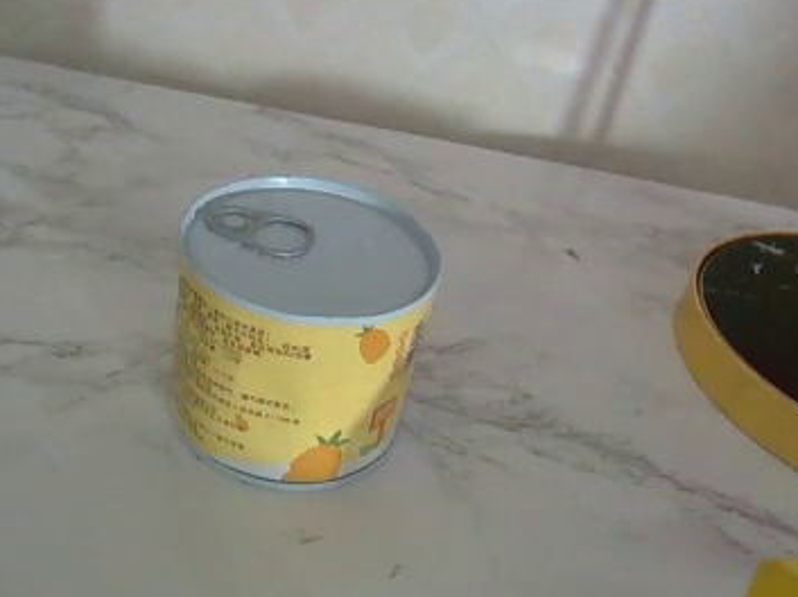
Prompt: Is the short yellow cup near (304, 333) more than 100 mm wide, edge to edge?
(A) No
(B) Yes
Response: (A) No

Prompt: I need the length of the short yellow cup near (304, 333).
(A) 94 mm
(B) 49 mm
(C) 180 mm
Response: (A) 94 mm

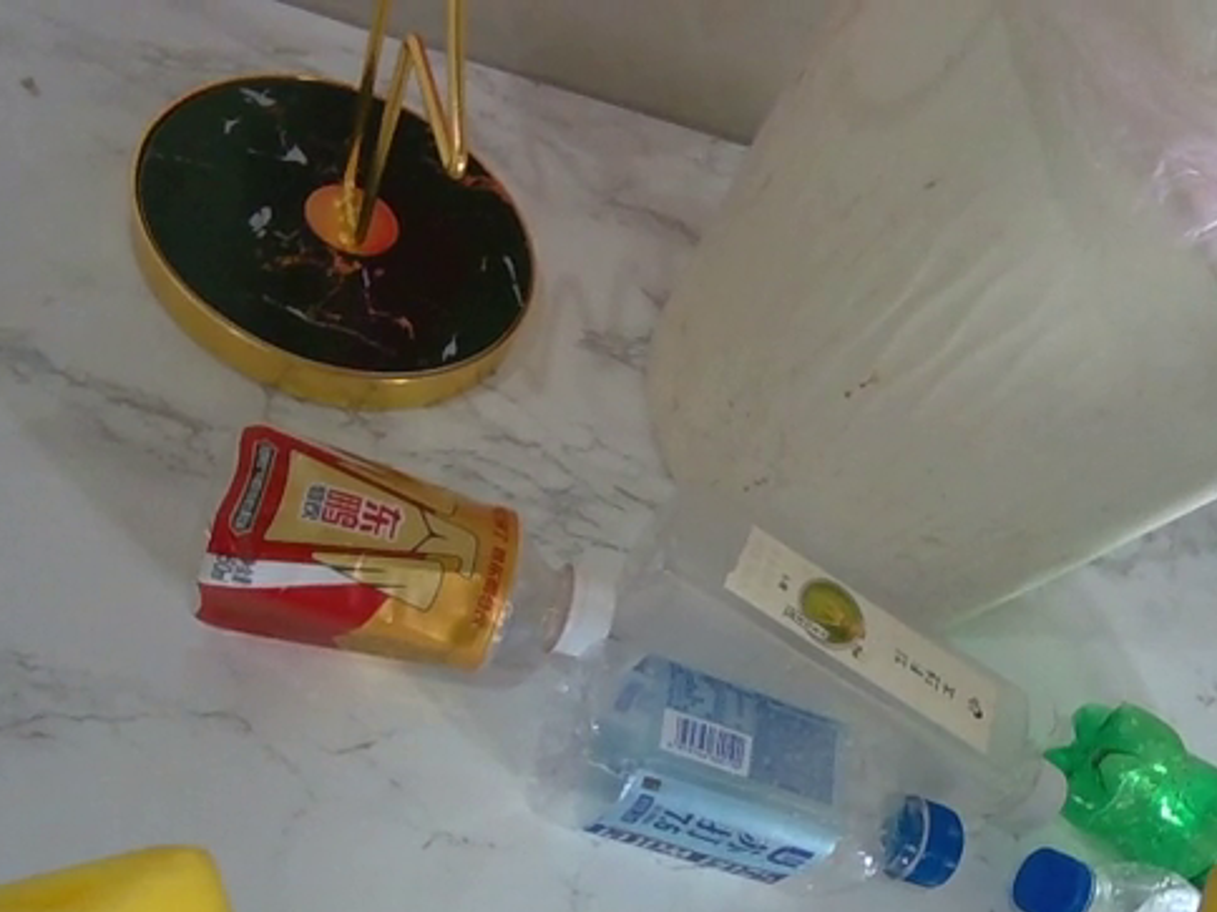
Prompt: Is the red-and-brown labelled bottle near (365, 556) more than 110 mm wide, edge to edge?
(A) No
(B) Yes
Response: (A) No

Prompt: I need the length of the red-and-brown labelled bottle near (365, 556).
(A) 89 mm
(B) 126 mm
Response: (B) 126 mm

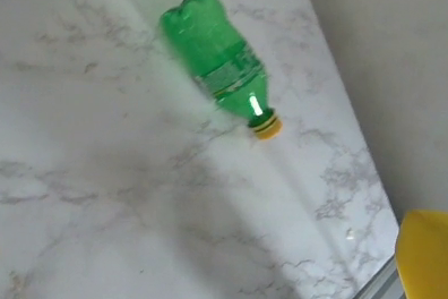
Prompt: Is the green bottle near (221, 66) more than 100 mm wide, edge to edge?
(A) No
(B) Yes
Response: (A) No

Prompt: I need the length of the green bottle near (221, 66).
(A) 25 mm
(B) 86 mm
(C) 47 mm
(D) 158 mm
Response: (D) 158 mm

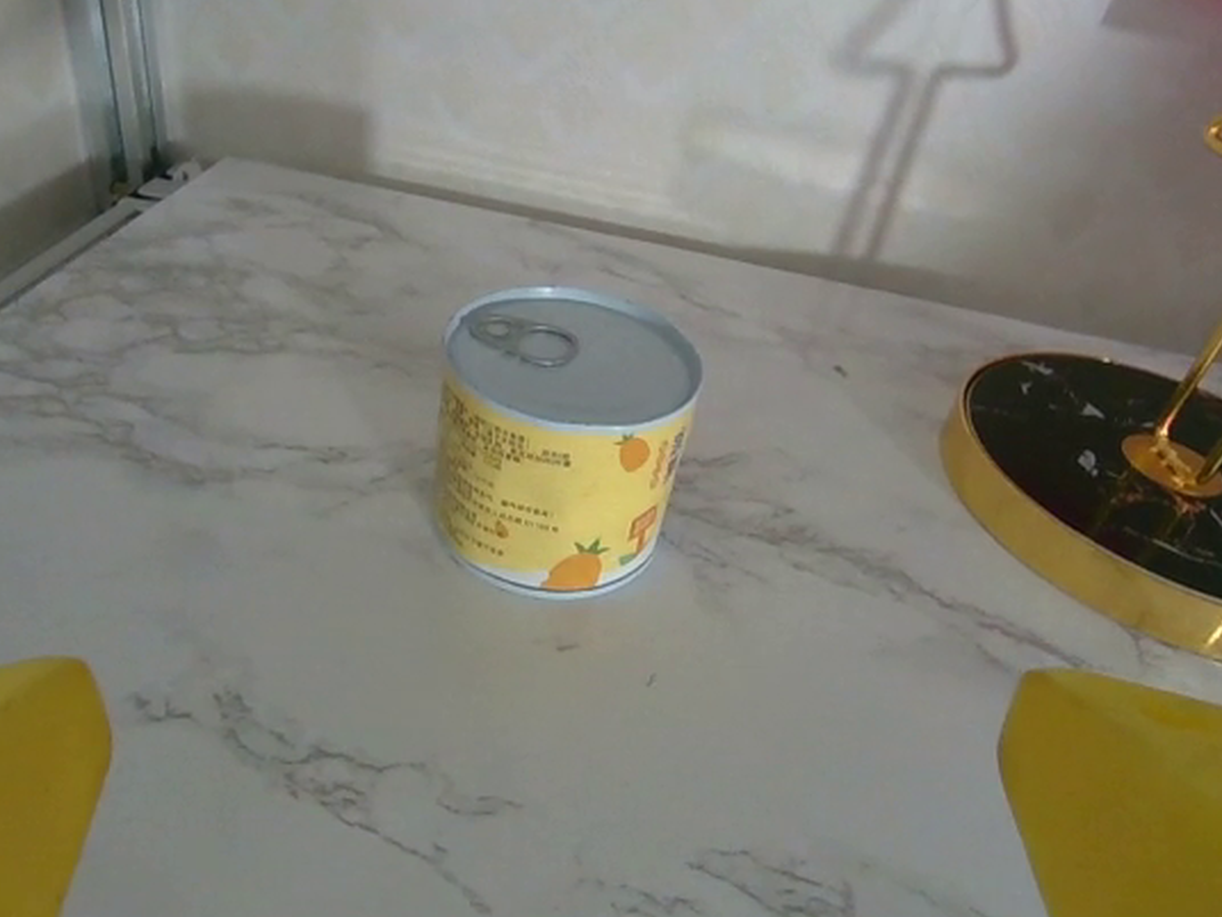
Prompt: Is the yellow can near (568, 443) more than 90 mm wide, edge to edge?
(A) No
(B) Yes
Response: (A) No

